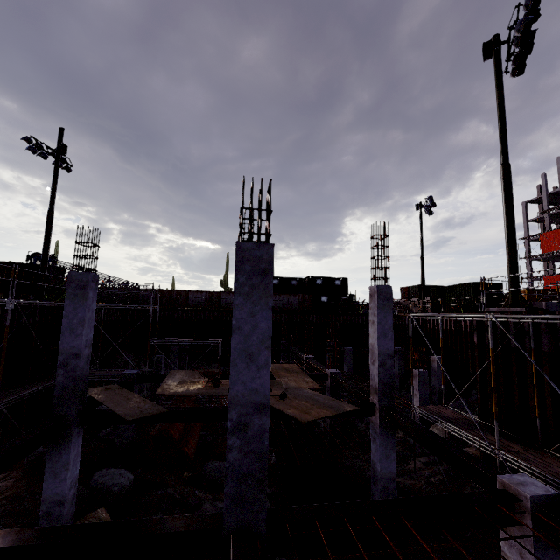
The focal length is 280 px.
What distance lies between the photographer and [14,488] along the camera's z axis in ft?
33.1

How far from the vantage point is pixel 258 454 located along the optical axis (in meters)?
4.05

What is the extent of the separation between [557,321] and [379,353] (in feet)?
15.4

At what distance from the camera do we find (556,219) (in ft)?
180

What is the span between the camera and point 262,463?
4047 mm

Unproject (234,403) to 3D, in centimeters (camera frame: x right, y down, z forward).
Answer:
(-66, 180, 408)

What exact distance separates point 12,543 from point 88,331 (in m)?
5.90

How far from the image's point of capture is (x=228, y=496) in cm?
393

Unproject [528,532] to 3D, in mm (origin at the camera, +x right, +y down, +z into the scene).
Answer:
(4126, 4184, 4641)

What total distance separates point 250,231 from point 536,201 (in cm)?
7549

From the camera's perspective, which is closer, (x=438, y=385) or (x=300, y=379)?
(x=300, y=379)

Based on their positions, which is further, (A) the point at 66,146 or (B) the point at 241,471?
(A) the point at 66,146

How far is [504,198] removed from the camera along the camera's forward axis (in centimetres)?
1087

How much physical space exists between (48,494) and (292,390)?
309 inches

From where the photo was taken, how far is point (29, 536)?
3.74m

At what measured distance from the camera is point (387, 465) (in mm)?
9352

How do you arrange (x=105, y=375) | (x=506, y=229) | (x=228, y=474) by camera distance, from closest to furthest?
(x=228, y=474) → (x=506, y=229) → (x=105, y=375)

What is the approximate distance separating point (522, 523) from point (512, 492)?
633mm

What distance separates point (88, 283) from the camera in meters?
8.54

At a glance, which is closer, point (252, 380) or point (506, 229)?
point (252, 380)

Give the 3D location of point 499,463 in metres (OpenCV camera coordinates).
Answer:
(6.37, 5.33, 8.14)

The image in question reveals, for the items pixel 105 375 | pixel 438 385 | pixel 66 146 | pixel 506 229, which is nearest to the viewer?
pixel 506 229

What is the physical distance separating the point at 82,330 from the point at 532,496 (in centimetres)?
1095
